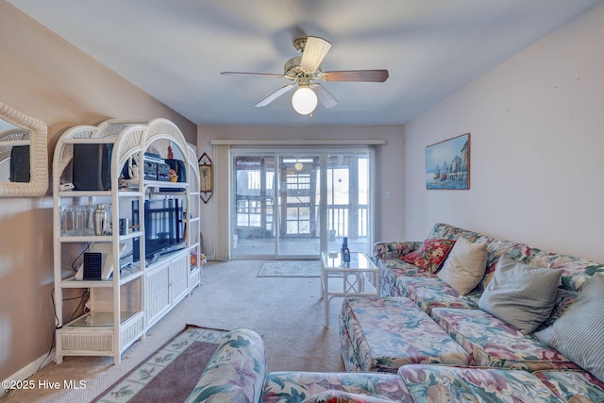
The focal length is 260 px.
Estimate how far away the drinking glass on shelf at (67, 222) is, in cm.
191.7
